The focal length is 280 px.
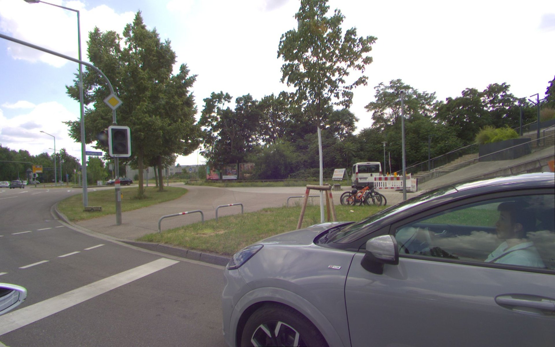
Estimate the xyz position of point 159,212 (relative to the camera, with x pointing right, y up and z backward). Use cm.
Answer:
(-506, -138, -1213)

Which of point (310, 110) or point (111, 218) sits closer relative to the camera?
point (310, 110)

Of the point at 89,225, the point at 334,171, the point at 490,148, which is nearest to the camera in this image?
the point at 89,225

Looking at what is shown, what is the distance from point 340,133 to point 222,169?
22.7 metres

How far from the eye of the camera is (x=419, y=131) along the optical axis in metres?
41.3

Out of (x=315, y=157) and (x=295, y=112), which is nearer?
(x=295, y=112)

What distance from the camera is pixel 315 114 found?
5.59m

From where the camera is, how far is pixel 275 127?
224 feet

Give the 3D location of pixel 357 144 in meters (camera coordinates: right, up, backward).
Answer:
(12.71, 5.26, -45.42)

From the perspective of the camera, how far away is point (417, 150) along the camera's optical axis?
42.1 meters

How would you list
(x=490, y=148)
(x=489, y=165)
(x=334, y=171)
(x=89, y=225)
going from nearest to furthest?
(x=89, y=225) < (x=489, y=165) < (x=490, y=148) < (x=334, y=171)

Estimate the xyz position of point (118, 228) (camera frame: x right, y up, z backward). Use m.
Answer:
(-4.96, -1.49, -8.84)

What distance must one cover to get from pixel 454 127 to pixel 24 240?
4771 cm

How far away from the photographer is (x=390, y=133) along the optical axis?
42060 millimetres

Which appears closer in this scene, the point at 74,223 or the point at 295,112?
the point at 295,112

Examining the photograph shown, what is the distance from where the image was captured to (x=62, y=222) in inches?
403

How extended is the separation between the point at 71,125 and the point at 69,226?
1196 cm

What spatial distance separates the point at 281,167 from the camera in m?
43.2

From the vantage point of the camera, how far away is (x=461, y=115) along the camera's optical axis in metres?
37.7

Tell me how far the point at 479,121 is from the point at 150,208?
41886 millimetres

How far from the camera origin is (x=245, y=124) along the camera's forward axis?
51993 mm

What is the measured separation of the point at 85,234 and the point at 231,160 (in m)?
43.0

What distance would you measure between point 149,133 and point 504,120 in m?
47.1
